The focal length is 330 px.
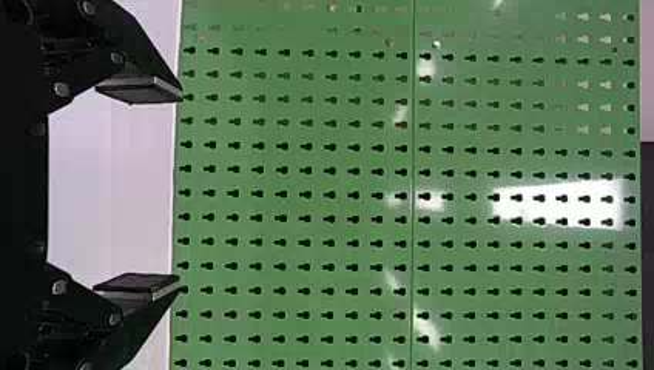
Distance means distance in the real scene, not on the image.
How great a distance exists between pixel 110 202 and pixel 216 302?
0.984 ft

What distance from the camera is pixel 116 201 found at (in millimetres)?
507

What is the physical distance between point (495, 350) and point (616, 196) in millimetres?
421

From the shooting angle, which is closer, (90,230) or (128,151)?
(90,230)

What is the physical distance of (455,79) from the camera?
0.710 meters

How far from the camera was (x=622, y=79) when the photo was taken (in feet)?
2.370

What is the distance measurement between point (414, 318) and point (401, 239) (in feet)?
0.545

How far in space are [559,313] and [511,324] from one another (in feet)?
0.357

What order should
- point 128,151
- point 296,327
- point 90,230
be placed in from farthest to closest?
point 296,327
point 128,151
point 90,230

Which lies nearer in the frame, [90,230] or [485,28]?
[90,230]

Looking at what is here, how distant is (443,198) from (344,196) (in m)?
0.209

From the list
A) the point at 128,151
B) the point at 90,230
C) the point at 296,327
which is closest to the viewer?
the point at 90,230

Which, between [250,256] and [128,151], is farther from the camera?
[250,256]

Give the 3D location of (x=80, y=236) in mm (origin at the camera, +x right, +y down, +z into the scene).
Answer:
(-325, 65, 437)

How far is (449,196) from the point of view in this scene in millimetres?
710

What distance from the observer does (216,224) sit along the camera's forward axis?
2.243ft

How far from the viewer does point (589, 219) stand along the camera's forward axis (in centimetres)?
70.8

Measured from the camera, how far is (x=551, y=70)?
718 millimetres

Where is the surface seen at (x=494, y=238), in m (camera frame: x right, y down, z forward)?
(0.356, 0.108, 0.701)

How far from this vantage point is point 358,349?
68.7cm

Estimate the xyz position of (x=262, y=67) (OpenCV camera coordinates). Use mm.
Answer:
(-133, -253, 699)

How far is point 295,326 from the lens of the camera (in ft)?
2.244

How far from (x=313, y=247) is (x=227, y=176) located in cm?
23.1
